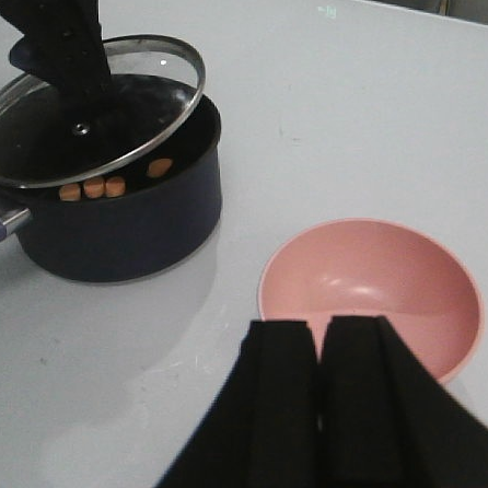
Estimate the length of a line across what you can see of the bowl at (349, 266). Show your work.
Actual span ~ 13.5 cm
Edge pixels: (264, 267), (482, 317)
Apparent span = sqrt((482 - 264)**2 + (317 - 267)**2) = 224 px
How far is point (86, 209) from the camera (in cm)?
34.4
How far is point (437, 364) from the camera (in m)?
0.325
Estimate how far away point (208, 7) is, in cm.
81.2
